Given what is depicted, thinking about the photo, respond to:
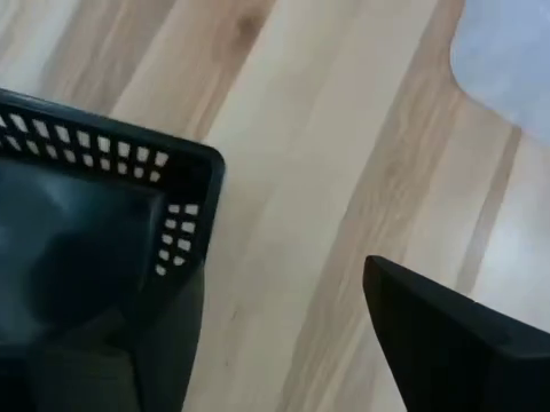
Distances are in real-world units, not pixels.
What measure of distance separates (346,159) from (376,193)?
2.7 cm

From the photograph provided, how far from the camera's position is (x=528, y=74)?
266 millimetres

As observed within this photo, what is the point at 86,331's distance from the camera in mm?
61

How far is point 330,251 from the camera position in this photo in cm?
20.8

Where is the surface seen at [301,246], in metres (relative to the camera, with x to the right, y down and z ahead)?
(0.014, 0.022, 0.201)

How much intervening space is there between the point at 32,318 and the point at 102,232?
0.154 feet

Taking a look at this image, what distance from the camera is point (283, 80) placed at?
0.199 metres

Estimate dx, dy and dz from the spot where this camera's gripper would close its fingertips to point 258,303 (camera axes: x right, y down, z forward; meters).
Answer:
(-0.011, 0.031, 0.082)

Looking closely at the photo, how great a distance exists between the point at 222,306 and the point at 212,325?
0.011 meters

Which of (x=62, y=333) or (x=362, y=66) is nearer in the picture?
(x=62, y=333)

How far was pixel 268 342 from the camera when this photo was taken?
0.636 feet

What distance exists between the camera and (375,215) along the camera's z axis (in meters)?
0.219

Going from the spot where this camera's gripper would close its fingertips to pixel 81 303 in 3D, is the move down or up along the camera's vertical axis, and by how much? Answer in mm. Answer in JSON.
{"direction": "down", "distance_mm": 24}

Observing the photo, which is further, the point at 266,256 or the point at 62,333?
the point at 266,256

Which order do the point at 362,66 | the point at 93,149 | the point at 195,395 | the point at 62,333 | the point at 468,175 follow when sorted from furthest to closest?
the point at 468,175 > the point at 362,66 > the point at 195,395 > the point at 62,333 > the point at 93,149

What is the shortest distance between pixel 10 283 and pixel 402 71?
0.768 ft

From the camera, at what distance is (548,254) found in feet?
0.889

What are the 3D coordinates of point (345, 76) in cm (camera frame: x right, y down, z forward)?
(3.9, -7.3, 21.3)

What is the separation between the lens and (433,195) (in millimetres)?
235

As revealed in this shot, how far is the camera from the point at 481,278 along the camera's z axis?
248mm

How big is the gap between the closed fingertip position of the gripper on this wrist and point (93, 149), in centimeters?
8.8

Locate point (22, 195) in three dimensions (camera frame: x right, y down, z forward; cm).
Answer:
(-11.0, -0.5, 15.3)

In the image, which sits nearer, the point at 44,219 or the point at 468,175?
the point at 44,219

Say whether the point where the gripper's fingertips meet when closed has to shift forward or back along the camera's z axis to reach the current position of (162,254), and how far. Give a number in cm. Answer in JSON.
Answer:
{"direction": "forward", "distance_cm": 6.2}

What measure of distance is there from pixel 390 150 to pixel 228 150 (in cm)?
9.8

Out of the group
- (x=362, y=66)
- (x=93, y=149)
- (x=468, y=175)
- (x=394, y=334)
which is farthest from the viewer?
(x=468, y=175)

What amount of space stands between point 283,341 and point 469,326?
143mm
